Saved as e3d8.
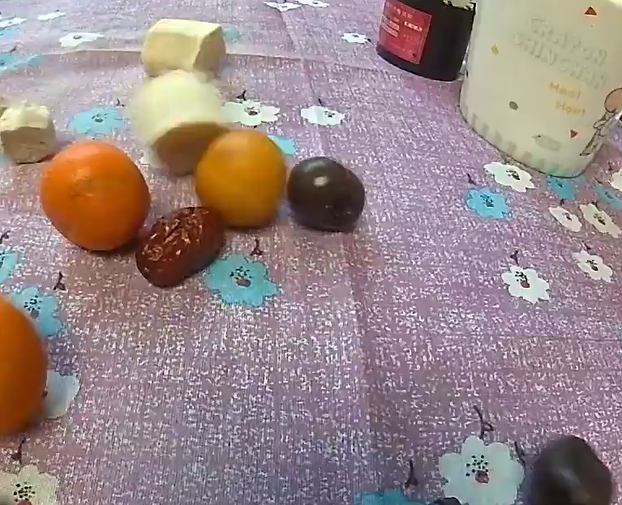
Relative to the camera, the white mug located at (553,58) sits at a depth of 200 millimeters.
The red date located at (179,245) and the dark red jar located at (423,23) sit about 219 millimeters from each other.
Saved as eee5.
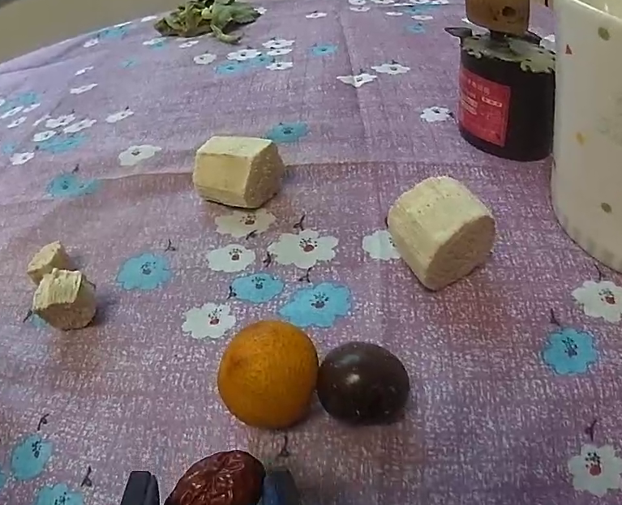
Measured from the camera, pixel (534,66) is 222 millimeters away.
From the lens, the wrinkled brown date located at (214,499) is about 107 millimeters away.
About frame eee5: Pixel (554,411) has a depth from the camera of 143 millimeters.
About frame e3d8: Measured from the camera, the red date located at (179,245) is 145 millimeters away.
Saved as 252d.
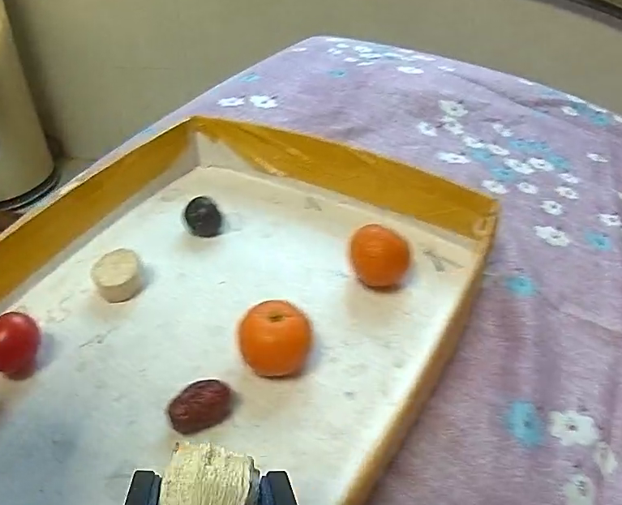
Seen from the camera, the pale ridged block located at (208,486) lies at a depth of 100 millimeters.
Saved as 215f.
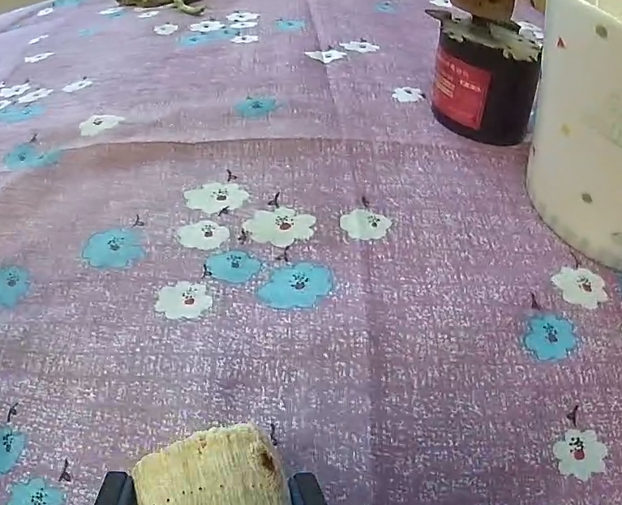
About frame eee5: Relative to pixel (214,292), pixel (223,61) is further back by 211 millimeters.
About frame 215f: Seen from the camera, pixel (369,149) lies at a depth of 244 millimeters.
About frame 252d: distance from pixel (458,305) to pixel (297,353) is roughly 75 millimeters
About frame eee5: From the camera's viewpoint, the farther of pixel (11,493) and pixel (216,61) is pixel (216,61).
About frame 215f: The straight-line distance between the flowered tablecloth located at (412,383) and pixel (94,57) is 352 millimeters.
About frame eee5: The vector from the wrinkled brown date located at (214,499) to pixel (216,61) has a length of 383 millimeters.
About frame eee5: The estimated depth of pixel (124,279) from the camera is 207 millimeters.
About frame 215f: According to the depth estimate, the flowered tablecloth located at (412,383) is 152 millimeters from the camera.
